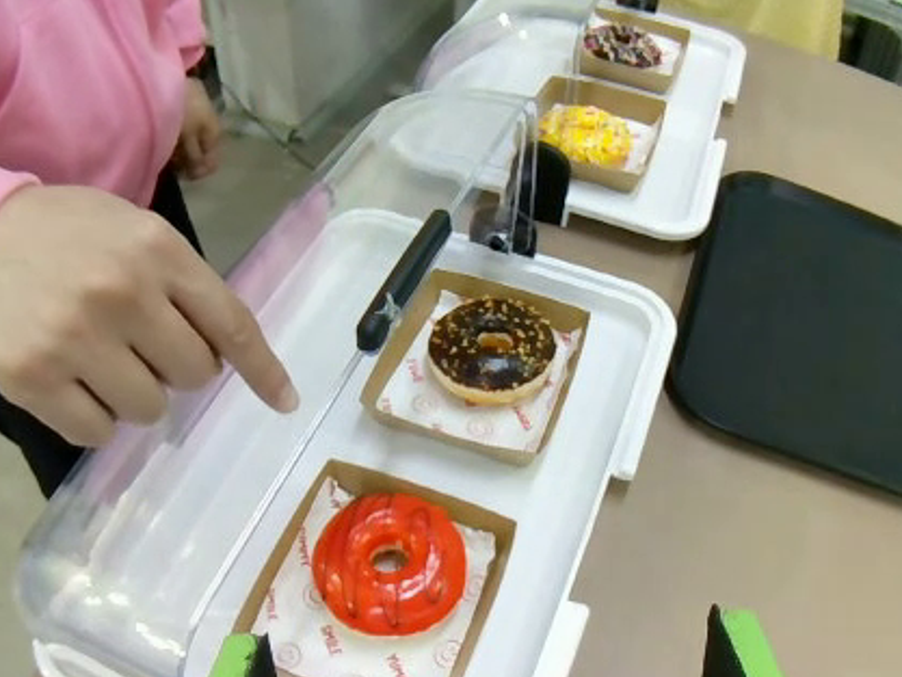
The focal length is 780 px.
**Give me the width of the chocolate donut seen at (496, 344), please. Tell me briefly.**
The true width of the chocolate donut seen at (496, 344) is 9.3 centimeters.

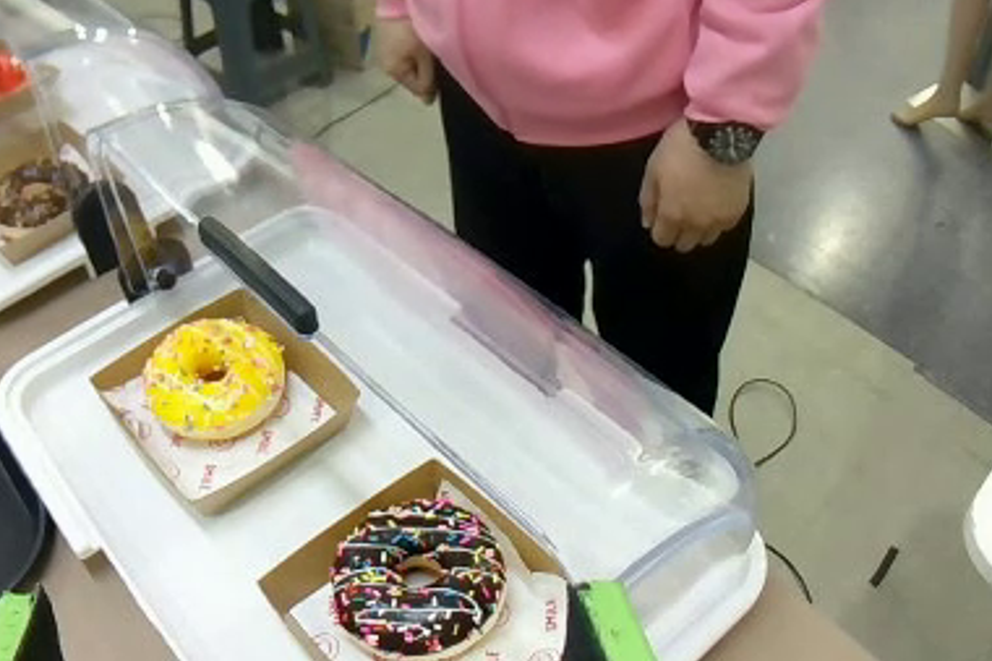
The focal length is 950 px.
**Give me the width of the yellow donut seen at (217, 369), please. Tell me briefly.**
The true width of the yellow donut seen at (217, 369) is 9.1 centimeters.

